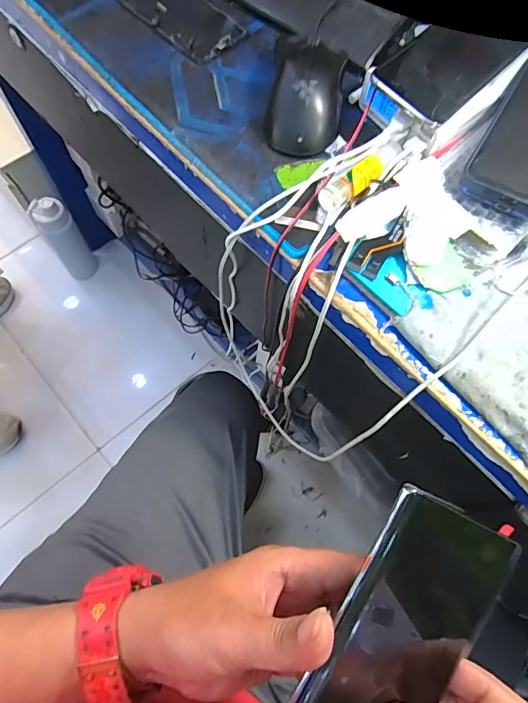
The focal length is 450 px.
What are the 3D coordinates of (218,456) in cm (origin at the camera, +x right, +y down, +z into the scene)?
(-5.6, 12.9, 54.9)

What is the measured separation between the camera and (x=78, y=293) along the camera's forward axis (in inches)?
48.71

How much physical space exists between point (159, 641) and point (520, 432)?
0.856 feet

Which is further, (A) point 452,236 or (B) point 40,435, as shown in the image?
(B) point 40,435

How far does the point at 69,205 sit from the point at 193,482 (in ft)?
2.84

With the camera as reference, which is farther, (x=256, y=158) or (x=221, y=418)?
(x=221, y=418)

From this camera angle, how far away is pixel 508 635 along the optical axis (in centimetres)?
49.9

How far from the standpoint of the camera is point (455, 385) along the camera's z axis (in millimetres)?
324

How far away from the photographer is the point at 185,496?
20.12 inches

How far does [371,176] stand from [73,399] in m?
1.00

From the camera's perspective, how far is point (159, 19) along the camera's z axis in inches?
17.39

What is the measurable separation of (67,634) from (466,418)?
0.943 ft

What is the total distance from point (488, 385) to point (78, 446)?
38.94 inches

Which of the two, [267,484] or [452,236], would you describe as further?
[267,484]

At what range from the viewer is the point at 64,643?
25.1 cm

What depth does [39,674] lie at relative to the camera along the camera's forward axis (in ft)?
0.81

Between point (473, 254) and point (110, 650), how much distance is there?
0.36m

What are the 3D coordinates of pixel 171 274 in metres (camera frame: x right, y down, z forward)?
(-0.223, -0.184, 1.083)

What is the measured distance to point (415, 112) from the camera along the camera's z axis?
1.204 ft

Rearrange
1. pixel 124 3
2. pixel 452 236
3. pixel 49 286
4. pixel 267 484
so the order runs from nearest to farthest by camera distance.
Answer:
pixel 452 236, pixel 124 3, pixel 267 484, pixel 49 286

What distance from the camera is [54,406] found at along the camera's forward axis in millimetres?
1132

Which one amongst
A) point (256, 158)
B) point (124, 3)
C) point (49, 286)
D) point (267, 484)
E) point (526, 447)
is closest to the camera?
point (526, 447)

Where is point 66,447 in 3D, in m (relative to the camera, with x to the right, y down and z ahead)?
(-0.472, 0.230, 1.079)
